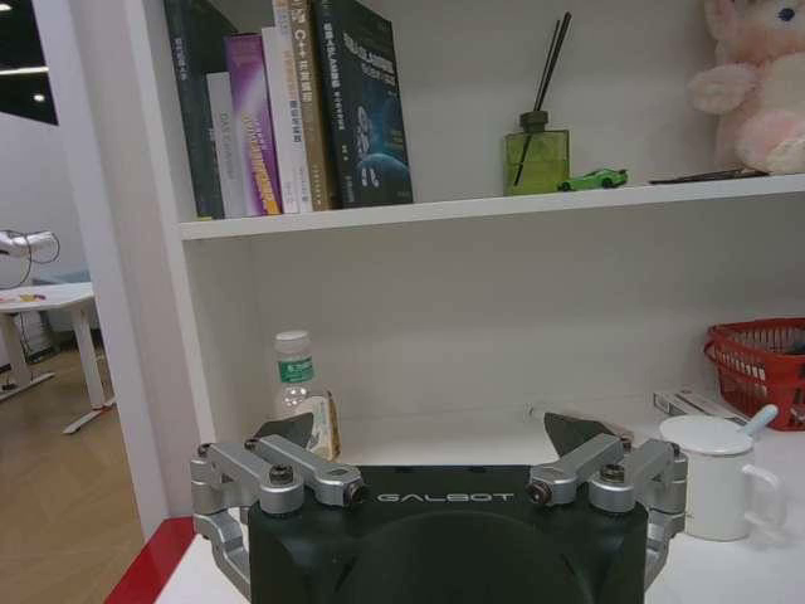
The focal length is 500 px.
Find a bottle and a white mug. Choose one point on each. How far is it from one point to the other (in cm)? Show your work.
Bottle: at (537, 151), depth ≈ 70.9 cm
White mug: at (725, 477), depth ≈ 46.3 cm
Gap across the image ≈ 40.0 cm
Depth gap = 70.9 - 46.3 = 24.6 cm
Total distance = sqrt(gap across the image^2 + depth gap^2) = sqrt(40.0^2 + 24.6^2) = 47.0 cm
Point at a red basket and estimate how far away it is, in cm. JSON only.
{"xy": [761, 374], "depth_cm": 67.3}
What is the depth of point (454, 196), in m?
0.756
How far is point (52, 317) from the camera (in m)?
4.341
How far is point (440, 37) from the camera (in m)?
0.709
